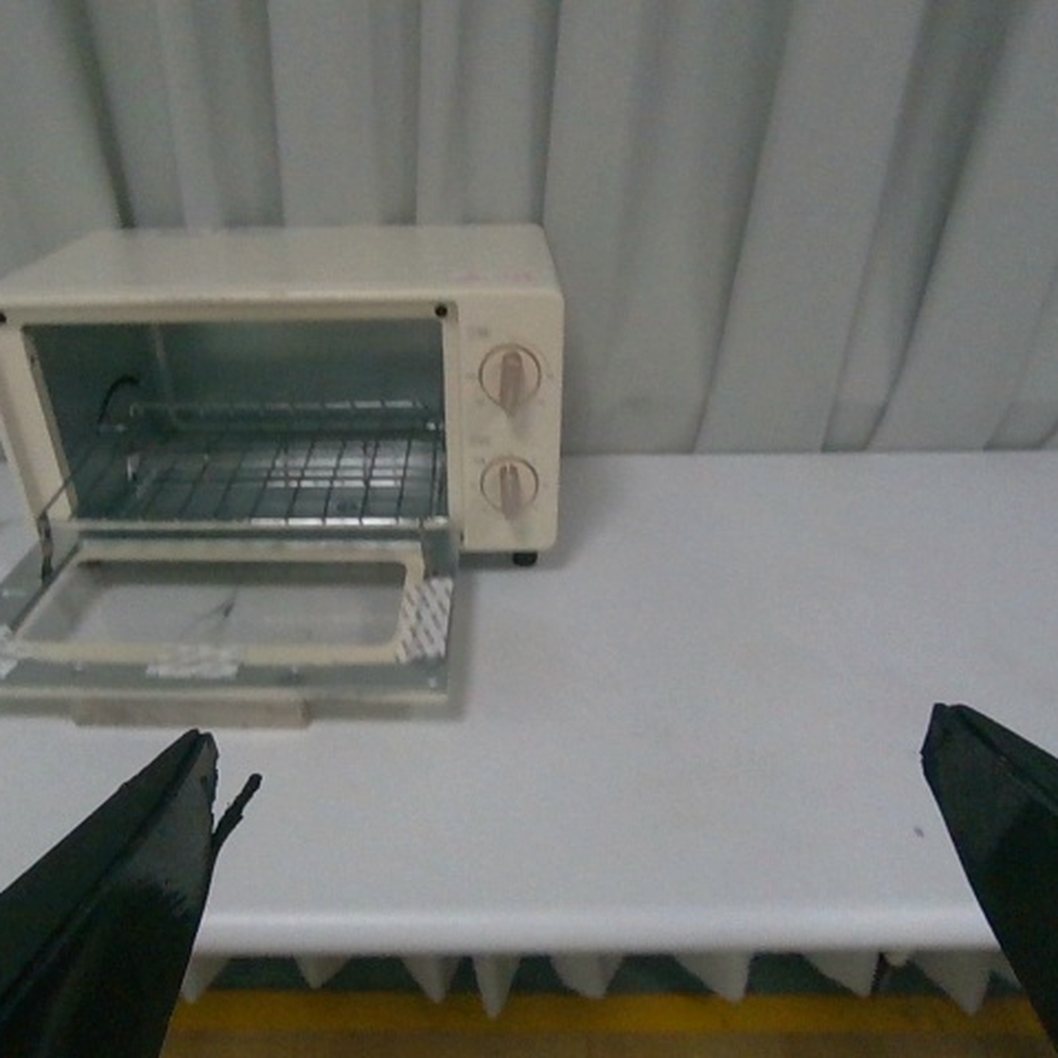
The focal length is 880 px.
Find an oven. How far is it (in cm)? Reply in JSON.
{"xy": [267, 428], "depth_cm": 72.8}
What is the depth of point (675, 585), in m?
0.627
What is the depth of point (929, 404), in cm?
73.7
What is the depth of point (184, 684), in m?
0.486
